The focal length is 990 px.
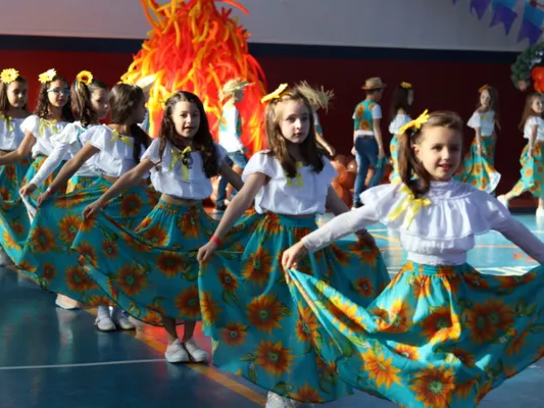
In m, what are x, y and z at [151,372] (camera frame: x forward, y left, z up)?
(4.47, 0.54, -0.76)

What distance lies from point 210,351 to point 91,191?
1.12 m

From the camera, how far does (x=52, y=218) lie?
5489mm

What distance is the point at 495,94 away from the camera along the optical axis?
12.1 meters

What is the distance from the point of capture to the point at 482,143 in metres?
12.2

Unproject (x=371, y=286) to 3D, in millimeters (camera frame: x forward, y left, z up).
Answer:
(3788, -376, -313)

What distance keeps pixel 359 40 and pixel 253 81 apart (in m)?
3.67

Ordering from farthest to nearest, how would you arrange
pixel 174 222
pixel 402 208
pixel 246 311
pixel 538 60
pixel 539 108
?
pixel 538 60, pixel 539 108, pixel 174 222, pixel 246 311, pixel 402 208

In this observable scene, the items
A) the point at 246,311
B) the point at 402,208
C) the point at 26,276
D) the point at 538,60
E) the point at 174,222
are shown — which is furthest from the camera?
the point at 538,60

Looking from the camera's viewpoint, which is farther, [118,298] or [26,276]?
[26,276]

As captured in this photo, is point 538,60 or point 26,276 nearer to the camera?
point 26,276

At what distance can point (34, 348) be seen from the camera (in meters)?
4.95

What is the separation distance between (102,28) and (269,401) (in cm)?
1042

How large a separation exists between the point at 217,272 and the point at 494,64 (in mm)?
12821

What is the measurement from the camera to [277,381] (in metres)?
3.66

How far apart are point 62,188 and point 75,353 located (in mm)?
1242

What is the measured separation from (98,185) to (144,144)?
0.38 meters

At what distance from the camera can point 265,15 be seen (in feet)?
46.8

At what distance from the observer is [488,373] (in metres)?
2.82

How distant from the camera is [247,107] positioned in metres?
11.8

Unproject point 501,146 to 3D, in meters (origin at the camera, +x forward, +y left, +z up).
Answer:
(16.43, -3.77, 0.95)

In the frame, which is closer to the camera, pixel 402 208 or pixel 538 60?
pixel 402 208

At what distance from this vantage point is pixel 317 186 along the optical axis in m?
3.90
